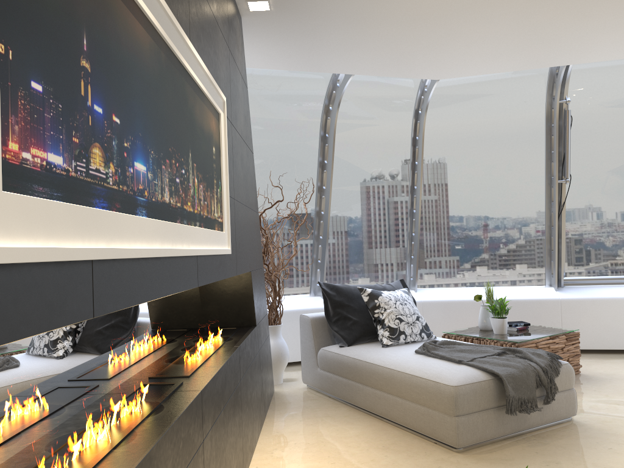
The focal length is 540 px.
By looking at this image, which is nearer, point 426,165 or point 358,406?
point 358,406

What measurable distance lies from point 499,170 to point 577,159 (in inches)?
33.4

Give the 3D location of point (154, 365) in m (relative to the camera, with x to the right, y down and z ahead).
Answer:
(-0.76, 0.64, 2.60)

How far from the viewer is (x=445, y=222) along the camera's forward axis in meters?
6.74

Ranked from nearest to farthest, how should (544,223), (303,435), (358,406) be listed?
(303,435) < (358,406) < (544,223)

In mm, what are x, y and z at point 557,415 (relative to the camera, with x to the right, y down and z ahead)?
(1703, 1260, 3743)

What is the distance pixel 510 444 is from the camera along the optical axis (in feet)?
11.3

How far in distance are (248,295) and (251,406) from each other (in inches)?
29.1

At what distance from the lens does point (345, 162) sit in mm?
6354

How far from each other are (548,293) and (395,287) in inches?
89.1

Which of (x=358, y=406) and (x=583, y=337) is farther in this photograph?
(x=583, y=337)

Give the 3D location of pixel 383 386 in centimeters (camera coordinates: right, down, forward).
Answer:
(52, 111, 395)

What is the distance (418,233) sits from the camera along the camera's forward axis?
21.5 feet

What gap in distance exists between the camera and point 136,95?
4.76 ft

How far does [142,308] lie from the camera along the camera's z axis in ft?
8.43

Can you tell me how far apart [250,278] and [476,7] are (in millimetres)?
2420

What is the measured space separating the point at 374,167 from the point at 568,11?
298 cm

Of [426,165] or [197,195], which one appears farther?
[426,165]

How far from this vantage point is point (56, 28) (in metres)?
1.01

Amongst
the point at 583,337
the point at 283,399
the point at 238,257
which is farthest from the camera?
the point at 583,337

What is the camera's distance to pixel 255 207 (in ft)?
13.3

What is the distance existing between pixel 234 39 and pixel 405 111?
343 cm

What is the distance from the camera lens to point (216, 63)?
2.68 m
